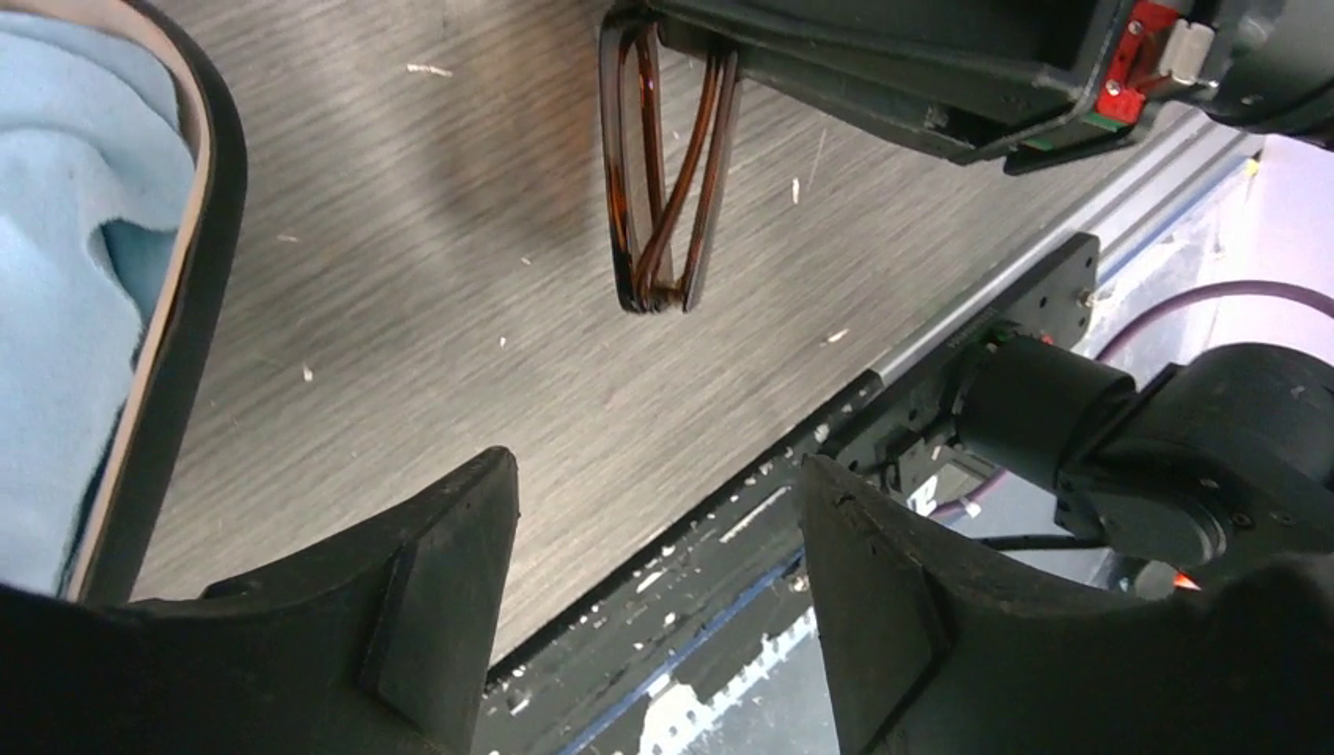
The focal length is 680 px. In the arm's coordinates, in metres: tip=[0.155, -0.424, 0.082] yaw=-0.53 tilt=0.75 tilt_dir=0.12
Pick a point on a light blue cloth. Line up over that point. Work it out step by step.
Light blue cloth: pixel (95, 156)
Going straight down, the gripper lands at: (526, 365)
Gap right in the picture ≈ -0.079 m
Gap up in the picture ≈ 0.068 m
Picture right, in the arm's axes = (cos(yaw), sin(yaw)) = (cos(-0.53), sin(-0.53)) = (0.863, -0.506)
Picture up, in the arm's axes = (-sin(yaw), cos(yaw)) = (0.506, 0.863)
Move = gap right × picture right + gap up × picture up = -0.079 × (0.863, -0.506) + 0.068 × (0.506, 0.863) = (-0.034, 0.099) m
New position = tip + move = (0.155, -0.424) + (-0.034, 0.099) = (0.121, -0.325) m
Distance to move = √((-0.034)² + 0.099²) = 0.105 m
Lined up already (within 0.02 m)? 0.105 ≥ 0.02, so no
